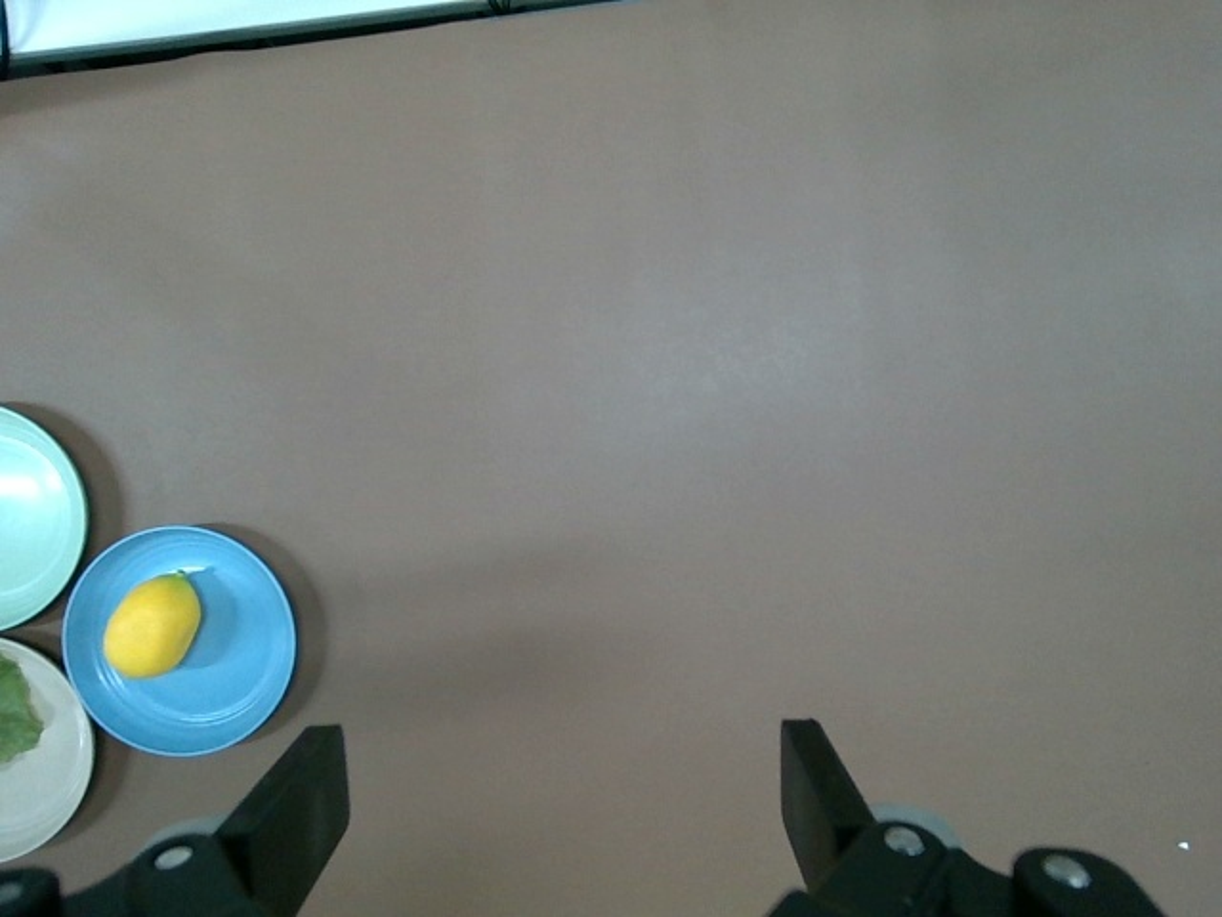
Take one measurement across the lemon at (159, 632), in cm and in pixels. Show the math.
Real size ≈ 6.7 cm
Opposite edges: (124, 597), (183, 656)
Size in the image = √((183 − 124)² + (656 − 597)²) = 83 px
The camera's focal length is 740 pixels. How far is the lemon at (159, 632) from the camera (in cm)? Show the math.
Distance = focal length × real size / size in the image = 740 × 6.7 / 83 = 59.7 cm
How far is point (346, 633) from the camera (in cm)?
64.8
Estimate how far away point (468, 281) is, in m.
0.637
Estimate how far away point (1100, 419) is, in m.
0.640
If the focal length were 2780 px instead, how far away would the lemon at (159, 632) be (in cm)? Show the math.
Distance = focal length × real size / size in the image = 2780 × 6.7 / 83 = 224.4 cm
